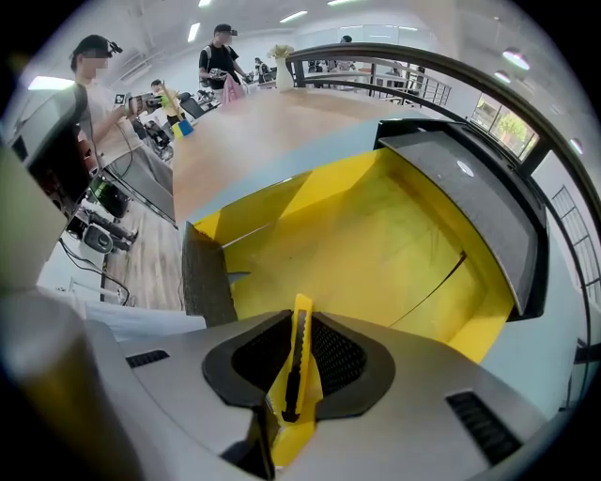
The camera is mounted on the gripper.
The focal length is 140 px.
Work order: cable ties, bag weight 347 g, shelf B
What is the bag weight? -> 347 g
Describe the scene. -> A wide-angle wrist view looks over a table in a bright, white-walled room. A large container with a yellow interior sits in front of the gripper, and a vase with a plant stands farther back. Several people are in the background, including two wearing dark caps.
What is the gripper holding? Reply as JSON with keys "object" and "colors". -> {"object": "slim tool resembling a utility knife", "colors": ["yellow", "black"]}
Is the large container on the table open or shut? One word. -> Open
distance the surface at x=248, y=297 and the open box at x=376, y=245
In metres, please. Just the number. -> 0.125
